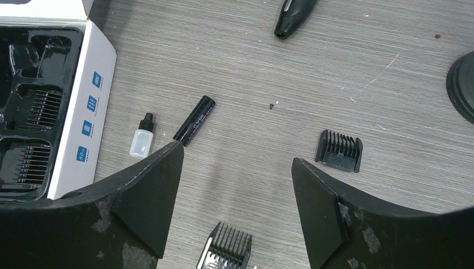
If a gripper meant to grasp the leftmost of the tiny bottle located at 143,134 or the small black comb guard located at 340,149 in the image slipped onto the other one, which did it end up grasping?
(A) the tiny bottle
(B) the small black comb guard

B

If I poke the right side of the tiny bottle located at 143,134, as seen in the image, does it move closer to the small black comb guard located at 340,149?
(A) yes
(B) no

B

